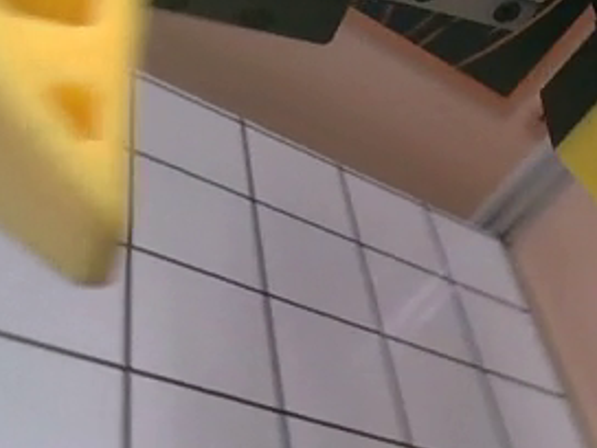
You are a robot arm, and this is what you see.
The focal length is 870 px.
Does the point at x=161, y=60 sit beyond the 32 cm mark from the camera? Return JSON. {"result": true}
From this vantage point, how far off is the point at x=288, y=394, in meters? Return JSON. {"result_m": 0.531}
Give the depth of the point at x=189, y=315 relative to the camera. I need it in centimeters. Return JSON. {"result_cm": 53.3}
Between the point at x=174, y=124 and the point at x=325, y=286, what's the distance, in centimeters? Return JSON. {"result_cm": 17.2}
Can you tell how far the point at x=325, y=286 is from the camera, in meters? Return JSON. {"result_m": 0.637}
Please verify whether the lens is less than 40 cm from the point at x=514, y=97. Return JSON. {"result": false}
